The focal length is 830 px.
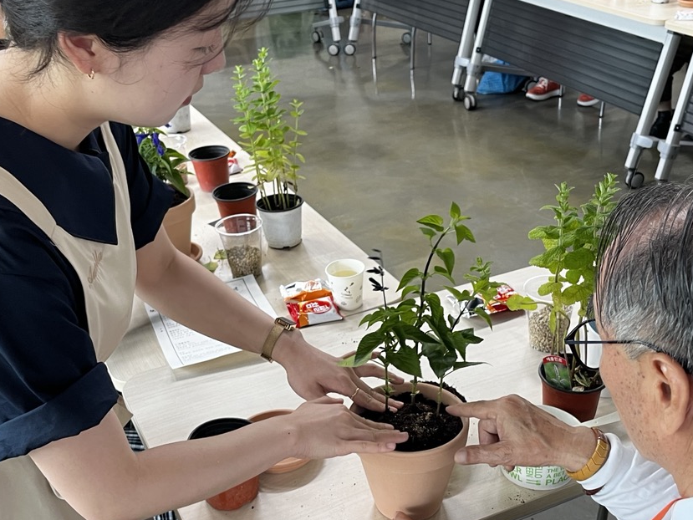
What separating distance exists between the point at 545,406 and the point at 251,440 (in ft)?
1.85

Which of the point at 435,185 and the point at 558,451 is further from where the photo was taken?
the point at 435,185

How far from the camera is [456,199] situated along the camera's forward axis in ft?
14.9

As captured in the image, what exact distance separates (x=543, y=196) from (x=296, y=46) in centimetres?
379

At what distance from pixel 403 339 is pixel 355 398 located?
0.15 meters

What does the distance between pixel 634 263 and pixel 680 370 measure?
13 centimetres

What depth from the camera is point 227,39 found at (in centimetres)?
108

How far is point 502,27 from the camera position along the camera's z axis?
17.9 ft

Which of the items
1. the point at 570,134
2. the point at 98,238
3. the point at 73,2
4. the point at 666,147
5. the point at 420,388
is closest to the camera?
the point at 73,2

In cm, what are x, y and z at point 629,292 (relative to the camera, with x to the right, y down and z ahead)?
(31, 4, 90)

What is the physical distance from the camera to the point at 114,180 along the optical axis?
3.98 ft

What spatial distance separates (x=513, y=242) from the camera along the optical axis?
4.01 meters

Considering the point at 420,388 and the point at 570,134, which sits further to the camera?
the point at 570,134

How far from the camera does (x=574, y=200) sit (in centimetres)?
439

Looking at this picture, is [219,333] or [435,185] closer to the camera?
[219,333]

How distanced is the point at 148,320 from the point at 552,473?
39.2 inches

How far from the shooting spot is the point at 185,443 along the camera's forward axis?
110cm

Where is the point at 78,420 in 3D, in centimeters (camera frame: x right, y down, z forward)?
(-31, 18, 94)

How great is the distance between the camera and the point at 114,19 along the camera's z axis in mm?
915

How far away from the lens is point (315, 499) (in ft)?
4.30

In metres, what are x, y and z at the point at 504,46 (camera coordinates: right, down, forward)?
(1.03, -1.38, 5.43)

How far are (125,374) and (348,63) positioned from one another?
566 cm

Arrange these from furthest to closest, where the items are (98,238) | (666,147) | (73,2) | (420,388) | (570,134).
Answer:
(570,134), (666,147), (420,388), (98,238), (73,2)
